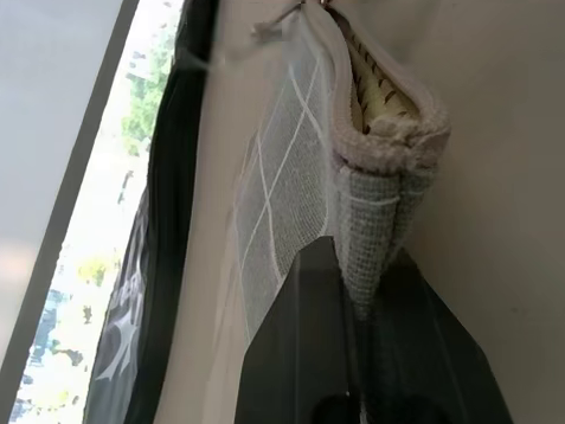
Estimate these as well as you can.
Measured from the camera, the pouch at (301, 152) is 0.146 metres away.
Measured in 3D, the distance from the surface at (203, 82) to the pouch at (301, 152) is 0.426 metres.
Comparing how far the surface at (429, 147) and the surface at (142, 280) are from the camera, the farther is the surface at (142, 280).
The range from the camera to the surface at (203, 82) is 0.540 metres.
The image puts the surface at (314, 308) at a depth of 0.067 metres.
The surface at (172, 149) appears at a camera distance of 0.470 metres.
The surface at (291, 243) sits 0.142 metres from the camera.
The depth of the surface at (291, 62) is 0.163 metres.
